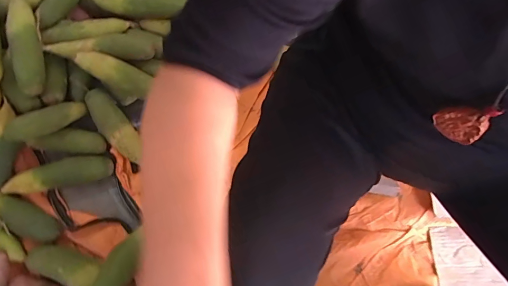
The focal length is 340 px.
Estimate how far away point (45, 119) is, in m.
0.69
